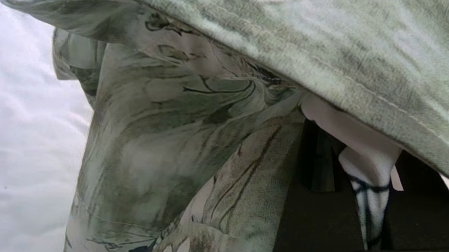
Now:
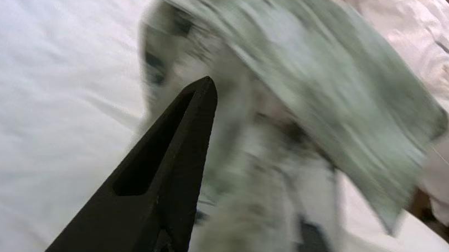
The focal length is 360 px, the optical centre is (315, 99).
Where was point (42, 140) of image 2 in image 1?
[17, 160]
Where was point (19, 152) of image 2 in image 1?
out of view
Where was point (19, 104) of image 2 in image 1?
[1, 122]
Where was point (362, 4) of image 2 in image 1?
hidden
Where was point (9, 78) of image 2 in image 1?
out of view
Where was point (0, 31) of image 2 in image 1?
out of view
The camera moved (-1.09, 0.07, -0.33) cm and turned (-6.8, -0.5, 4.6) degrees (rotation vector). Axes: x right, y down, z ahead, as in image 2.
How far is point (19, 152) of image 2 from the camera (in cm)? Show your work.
Match in image 1: out of view, so can't triangulate
Depth ~ 40.6 cm
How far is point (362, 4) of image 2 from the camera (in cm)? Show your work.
Match in image 1: hidden, so can't triangulate
Depth ~ 110.1 cm
